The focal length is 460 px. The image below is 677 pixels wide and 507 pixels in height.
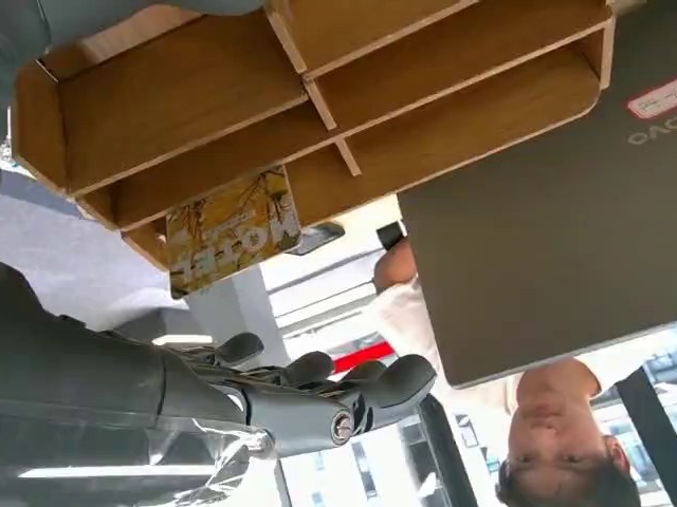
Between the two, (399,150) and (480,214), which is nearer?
(399,150)

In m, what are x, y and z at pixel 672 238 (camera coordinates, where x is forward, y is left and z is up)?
(0.247, -0.172, 0.008)

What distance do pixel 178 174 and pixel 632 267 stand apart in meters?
0.23

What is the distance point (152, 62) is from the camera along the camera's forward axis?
0.18 meters

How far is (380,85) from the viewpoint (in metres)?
0.17

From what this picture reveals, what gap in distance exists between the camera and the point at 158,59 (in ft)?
0.59

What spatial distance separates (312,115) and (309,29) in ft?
0.10

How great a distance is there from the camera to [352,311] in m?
3.73

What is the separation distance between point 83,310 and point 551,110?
2.97 m

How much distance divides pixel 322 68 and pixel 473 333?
0.18 meters

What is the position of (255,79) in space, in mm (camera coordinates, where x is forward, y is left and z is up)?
(163, 30, 62)

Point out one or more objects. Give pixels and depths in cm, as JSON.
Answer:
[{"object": "tray", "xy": [176, 105], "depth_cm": 16.8}]

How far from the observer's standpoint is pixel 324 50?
149mm

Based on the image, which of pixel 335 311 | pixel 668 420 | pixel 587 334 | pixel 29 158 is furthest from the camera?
pixel 335 311

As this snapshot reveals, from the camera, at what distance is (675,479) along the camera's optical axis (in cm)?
268.7

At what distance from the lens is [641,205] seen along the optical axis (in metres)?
0.27

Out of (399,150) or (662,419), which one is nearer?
(399,150)

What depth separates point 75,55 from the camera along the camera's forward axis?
184 millimetres
